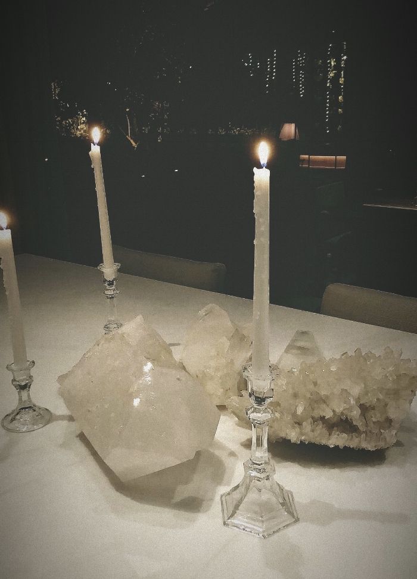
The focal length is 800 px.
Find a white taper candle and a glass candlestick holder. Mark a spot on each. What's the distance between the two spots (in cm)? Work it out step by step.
White taper candle: pixel (261, 268), depth ≈ 81.8 cm
Glass candlestick holder: pixel (260, 470), depth ≈ 89.7 cm
Offset across the image ≈ 22.4 cm
Depth offset = 89.7 − 81.8 = 7.9 cm
Total distance = √(offset across the image² + depth offset²) = √(22.4² + 7.9²) = 23.8 cm
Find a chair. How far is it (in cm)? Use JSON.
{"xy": [171, 269], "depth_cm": 201.0}
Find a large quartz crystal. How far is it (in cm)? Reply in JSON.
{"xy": [139, 403], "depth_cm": 94.5}
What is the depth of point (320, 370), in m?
1.008
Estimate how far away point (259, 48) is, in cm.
245.3
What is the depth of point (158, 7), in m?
2.626
